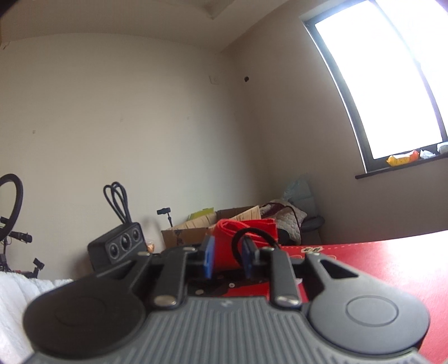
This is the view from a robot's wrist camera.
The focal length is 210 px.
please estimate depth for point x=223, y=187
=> 1.54 m
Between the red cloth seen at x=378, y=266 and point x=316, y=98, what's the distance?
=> 1.42 m
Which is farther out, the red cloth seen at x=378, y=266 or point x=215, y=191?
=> point x=215, y=191
